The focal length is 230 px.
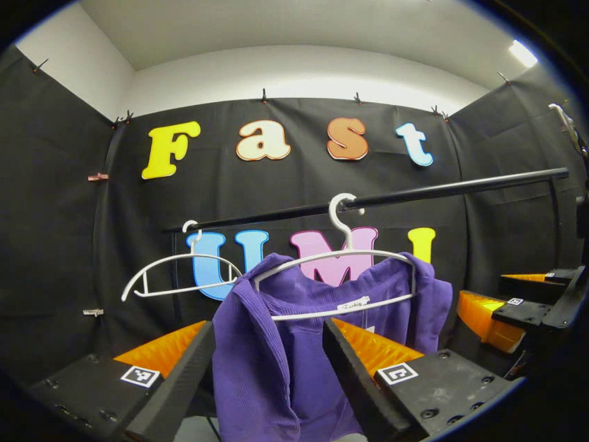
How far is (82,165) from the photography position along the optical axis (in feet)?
2.072

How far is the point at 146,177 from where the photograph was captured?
80.7 cm

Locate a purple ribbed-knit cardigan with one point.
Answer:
[274, 363]

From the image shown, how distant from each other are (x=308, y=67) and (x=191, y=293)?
186.7 cm

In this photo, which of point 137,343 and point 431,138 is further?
point 431,138

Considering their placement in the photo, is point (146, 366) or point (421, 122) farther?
point (421, 122)

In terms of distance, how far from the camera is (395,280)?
38.2cm

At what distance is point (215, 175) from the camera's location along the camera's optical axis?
0.850m

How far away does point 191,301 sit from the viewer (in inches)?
30.29

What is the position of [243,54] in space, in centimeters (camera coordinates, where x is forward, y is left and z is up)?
(134.1, 36.8, 159.6)

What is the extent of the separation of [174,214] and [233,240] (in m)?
0.273

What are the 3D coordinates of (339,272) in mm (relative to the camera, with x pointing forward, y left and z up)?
(824, -177, -222)

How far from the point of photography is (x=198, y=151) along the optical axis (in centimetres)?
85.7

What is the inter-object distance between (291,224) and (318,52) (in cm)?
177.4

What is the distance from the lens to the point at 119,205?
77.1 cm

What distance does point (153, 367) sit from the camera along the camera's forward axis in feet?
0.226

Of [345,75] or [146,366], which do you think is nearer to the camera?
[146,366]

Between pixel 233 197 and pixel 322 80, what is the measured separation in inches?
49.11
